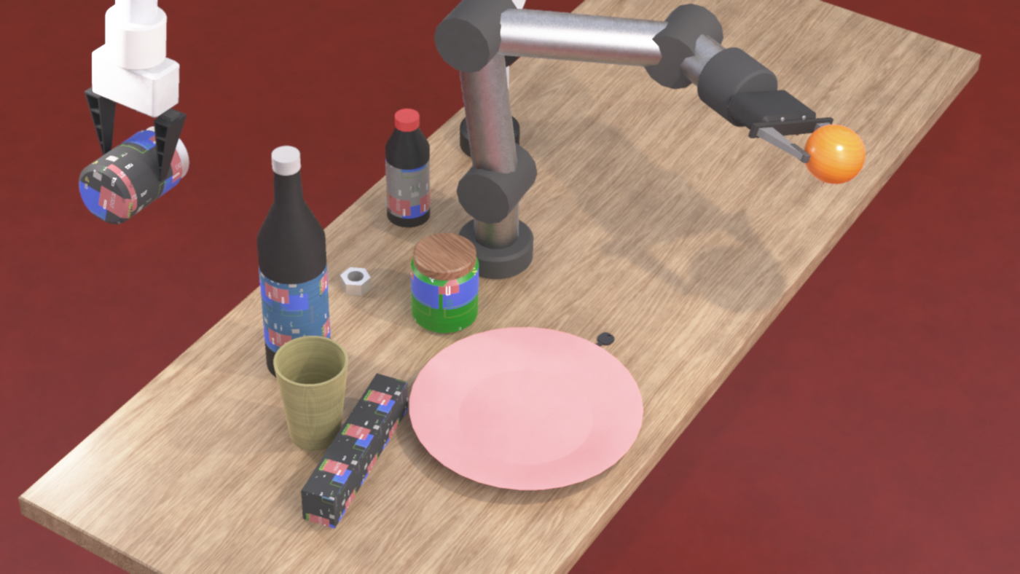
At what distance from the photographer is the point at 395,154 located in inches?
97.38

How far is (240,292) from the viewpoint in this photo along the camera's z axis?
341.7 centimetres

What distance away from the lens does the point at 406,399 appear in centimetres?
227.6

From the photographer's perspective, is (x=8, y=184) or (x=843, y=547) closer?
(x=843, y=547)

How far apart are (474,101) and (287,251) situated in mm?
299

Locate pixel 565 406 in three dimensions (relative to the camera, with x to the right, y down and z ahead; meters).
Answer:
(0.064, 0.136, 2.295)

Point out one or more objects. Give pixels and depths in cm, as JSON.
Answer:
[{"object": "nut", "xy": [351, 283], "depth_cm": 243.0}]

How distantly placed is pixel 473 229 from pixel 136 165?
1.360ft

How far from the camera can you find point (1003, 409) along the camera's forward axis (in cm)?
323.7

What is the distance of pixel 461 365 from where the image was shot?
91.73 inches

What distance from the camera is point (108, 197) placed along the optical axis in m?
2.39

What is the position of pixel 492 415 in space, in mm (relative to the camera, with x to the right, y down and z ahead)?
(-20, 146, 2281)

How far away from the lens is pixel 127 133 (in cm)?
375.4

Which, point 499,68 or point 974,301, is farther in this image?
point 974,301

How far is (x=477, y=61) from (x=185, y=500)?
587 mm

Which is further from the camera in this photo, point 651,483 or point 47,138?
point 47,138

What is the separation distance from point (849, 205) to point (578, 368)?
1.599ft

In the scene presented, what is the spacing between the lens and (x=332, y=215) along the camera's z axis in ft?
11.75
